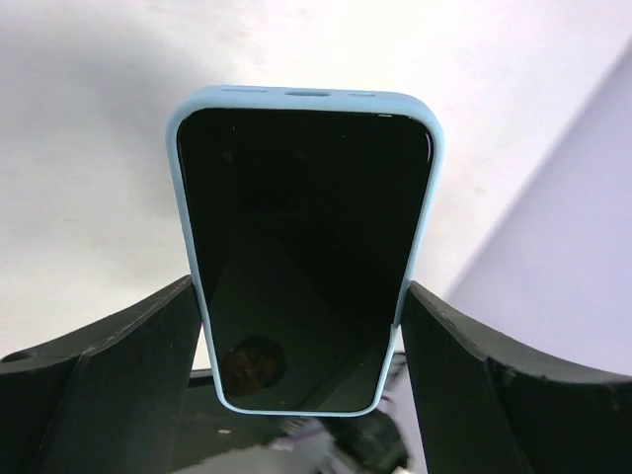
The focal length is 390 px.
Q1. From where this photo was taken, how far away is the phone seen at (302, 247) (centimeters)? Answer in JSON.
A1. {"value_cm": 12.3}

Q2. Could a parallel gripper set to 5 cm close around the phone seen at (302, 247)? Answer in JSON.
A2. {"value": false}

